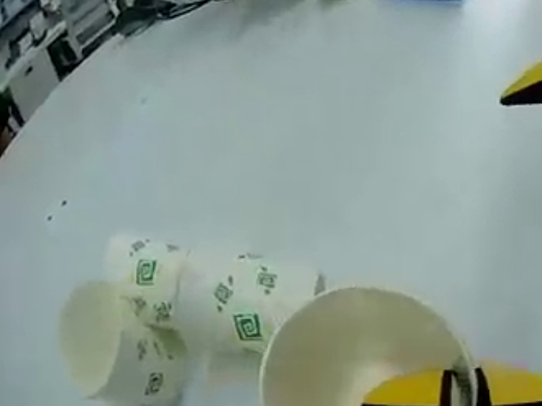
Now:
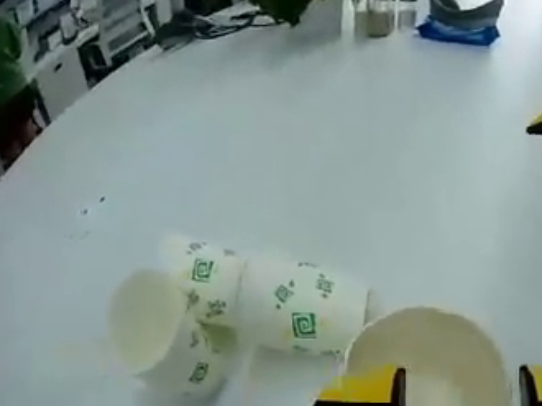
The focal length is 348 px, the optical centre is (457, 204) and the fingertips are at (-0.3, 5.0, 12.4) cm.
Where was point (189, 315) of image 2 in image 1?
[138, 321]
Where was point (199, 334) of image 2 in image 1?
[147, 342]
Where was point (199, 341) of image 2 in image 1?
[147, 350]
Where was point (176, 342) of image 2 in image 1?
[120, 357]
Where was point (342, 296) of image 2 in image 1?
[286, 290]
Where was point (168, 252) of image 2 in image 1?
[112, 256]
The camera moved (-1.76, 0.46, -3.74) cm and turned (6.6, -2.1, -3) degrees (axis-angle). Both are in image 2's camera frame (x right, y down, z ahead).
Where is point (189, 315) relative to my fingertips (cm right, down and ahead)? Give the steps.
In image 1: (138, 321)
Lens distortion: too large to triangulate
Depth by eye ≈ 15.9 cm
Right of the camera ≈ -16.5 cm
Down from the camera ≈ 6.8 cm
From the fingertips = (right, down, depth) - fingertips = (-16.5, 6.8, 15.9) - (-0.3, 5.0, 12.4) = (-16.2, 1.8, 3.5) cm
Would closing now pinch that exact spot? no
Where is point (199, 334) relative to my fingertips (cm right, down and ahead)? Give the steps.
In image 1: (147, 342)
Lens distortion: too large to triangulate
Depth by eye ≈ 16.5 cm
Right of the camera ≈ -16.5 cm
Down from the camera ≈ 8.3 cm
From the fingertips = (right, down, depth) - fingertips = (-16.5, 8.3, 16.5) - (-0.3, 5.0, 12.4) = (-16.2, 3.3, 4.1) cm
Would closing now pinch that exact spot? no
